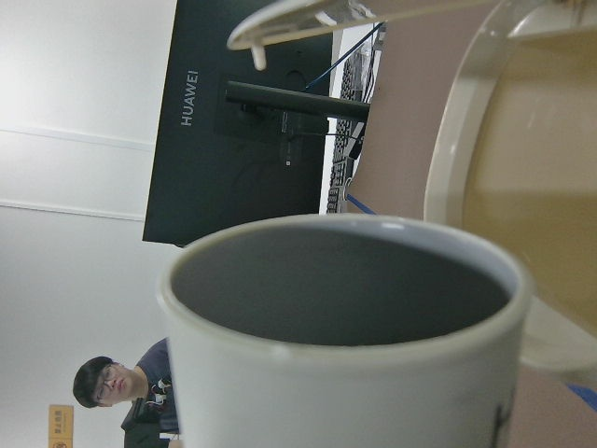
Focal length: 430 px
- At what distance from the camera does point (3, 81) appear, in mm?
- about 2277 mm
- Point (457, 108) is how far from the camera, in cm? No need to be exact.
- about 20 cm
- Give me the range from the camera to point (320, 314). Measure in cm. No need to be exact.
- about 14 cm
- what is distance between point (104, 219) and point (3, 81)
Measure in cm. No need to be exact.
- about 89 cm
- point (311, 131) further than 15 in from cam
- yes
